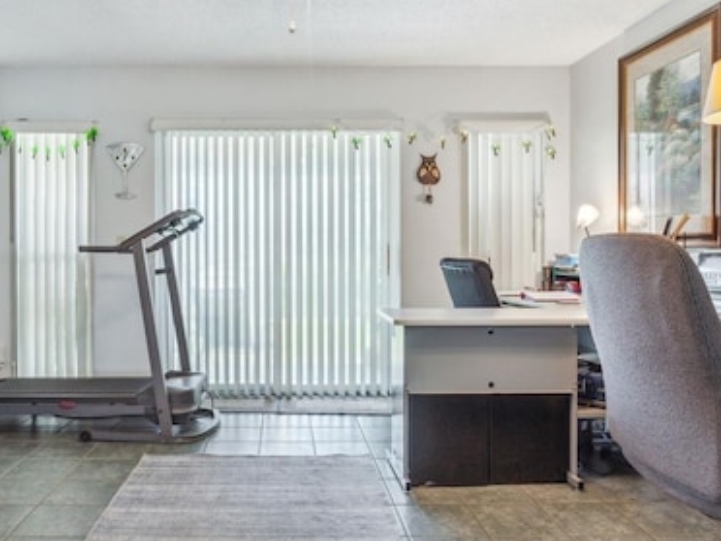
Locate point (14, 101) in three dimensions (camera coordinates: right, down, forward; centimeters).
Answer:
(-259, -126, 390)

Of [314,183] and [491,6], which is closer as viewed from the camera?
[491,6]

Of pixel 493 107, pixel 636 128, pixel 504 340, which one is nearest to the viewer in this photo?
pixel 504 340

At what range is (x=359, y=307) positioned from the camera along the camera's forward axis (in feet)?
14.2

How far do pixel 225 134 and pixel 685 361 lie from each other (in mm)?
3366

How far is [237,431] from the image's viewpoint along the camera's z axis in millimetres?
3513

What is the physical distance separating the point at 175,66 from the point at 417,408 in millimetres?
2972

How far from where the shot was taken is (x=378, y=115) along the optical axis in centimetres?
429

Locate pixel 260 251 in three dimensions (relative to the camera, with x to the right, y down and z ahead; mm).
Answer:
(-758, -151, 4194)

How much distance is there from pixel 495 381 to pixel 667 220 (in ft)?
4.56

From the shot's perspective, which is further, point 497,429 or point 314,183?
point 314,183

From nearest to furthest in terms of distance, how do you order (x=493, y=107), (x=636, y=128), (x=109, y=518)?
(x=109, y=518) → (x=636, y=128) → (x=493, y=107)

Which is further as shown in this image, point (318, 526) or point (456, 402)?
point (456, 402)

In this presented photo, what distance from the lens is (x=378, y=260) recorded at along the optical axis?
434 centimetres

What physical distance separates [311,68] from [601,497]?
3.21m

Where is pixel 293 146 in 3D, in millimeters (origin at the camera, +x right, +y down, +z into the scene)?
(-513, -930, 4181)

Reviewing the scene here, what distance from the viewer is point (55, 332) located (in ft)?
13.2

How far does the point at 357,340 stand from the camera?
4343 mm

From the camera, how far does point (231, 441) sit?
3.33m

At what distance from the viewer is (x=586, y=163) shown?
429 centimetres

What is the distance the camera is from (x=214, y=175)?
13.5ft

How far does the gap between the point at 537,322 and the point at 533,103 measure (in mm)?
2368

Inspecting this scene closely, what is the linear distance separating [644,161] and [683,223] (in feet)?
1.89
